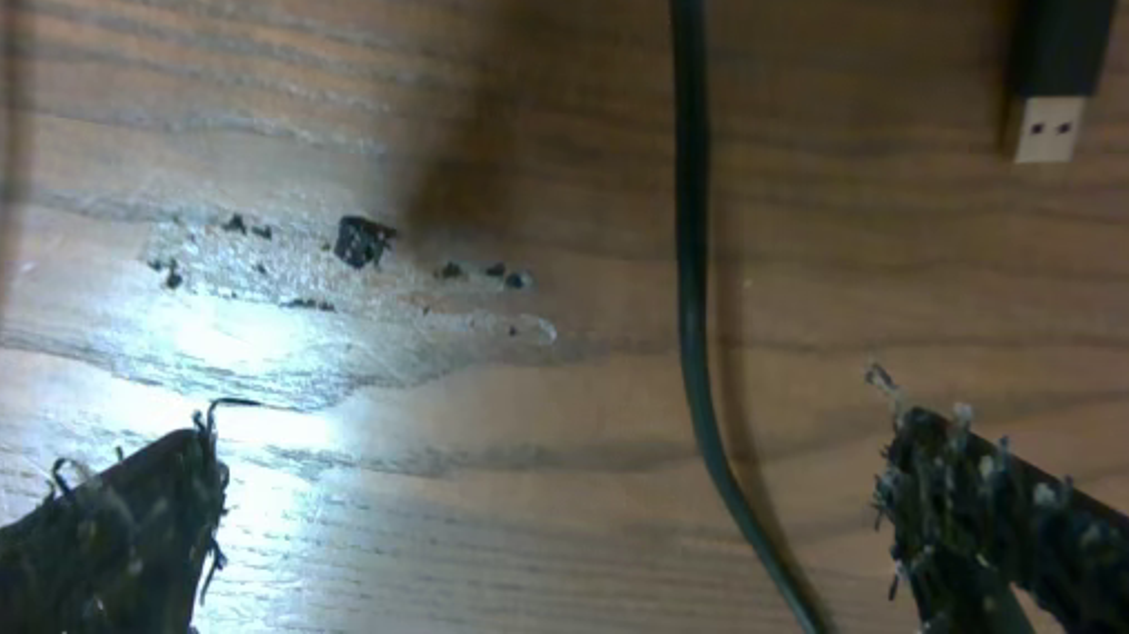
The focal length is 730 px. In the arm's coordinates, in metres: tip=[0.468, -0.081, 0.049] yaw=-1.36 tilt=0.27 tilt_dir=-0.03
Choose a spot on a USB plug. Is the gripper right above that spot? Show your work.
USB plug: at (1063, 45)
Going straight down, the gripper lands at: (515, 358)
Offset right in the image ≈ 0.100 m
Offset up in the image ≈ 0.062 m
Image right, in the arm's axes = (cos(yaw), sin(yaw)) = (cos(-1.36), sin(-1.36)) = (0.209, -0.978)
Image up, in the arm's axes = (-sin(yaw), cos(yaw)) = (0.978, 0.209)
Move = offset right × image right + offset up × image up = 0.100 × (0.209, -0.978) + 0.062 × (0.978, 0.209) = (0.082, -0.085) m
Target = tip + move = (0.468, -0.081) + (0.082, -0.085) = (0.550, -0.166) m
Length of the move = √(0.082² + (-0.085)²) = 0.118 m
Lined up (within 0.02 m)? 0.118 ≥ 0.02, so no
